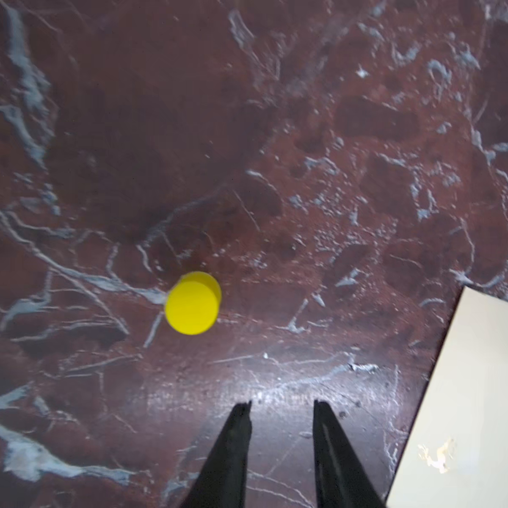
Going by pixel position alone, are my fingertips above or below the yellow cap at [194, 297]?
below
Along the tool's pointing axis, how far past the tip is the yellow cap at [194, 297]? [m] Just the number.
0.051
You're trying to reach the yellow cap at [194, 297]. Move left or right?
left
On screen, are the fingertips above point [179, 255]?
no
